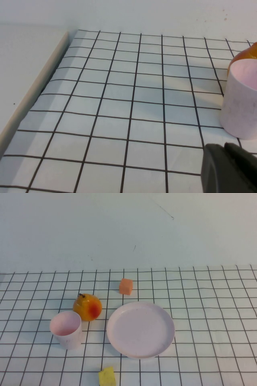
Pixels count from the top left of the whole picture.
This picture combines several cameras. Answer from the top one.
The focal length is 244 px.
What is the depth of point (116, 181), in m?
0.269
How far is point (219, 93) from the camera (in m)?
0.401
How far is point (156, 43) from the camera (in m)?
0.527
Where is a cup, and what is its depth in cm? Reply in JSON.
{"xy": [240, 100], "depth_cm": 29.5}
